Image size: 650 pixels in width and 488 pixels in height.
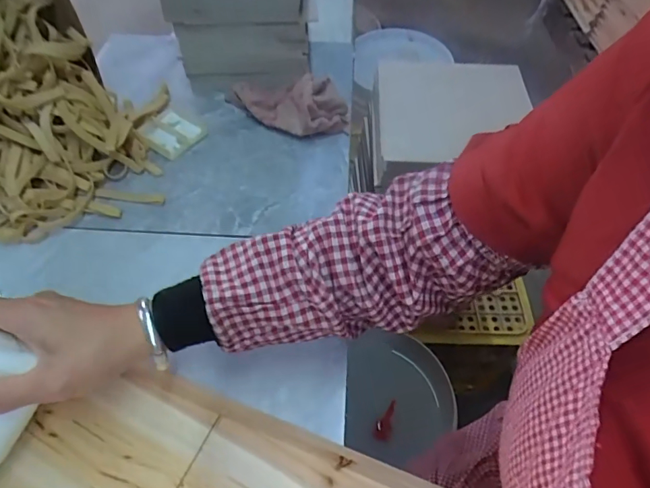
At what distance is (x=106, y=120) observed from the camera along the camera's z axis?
56.3 cm

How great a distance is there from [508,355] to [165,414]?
0.758 m

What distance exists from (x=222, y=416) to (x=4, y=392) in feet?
0.510

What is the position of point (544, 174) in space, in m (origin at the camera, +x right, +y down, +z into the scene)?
(0.115, -0.037, 0.237)

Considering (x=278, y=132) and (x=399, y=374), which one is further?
(x=399, y=374)

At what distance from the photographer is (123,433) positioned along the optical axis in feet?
1.203

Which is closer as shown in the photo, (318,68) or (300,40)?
(300,40)

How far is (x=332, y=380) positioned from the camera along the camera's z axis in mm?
407

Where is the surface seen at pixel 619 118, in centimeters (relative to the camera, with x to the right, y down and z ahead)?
(12.8, -5.4, 19.6)

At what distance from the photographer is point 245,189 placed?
548 mm

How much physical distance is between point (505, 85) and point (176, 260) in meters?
0.470

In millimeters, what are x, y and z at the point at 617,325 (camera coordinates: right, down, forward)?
(124, 34, 192)

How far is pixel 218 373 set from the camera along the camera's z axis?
408 millimetres

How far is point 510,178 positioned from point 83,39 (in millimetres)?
557

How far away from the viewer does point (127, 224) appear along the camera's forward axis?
51.5 cm

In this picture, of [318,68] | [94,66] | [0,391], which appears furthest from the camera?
[318,68]

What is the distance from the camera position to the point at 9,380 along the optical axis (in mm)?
302

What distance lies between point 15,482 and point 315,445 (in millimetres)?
230

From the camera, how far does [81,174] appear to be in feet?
1.753

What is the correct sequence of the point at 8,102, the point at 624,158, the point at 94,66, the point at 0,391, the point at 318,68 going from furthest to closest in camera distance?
the point at 318,68 → the point at 94,66 → the point at 8,102 → the point at 0,391 → the point at 624,158

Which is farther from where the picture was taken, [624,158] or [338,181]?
[338,181]

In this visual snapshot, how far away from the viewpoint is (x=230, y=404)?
0.387 metres

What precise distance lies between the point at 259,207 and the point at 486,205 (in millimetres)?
313
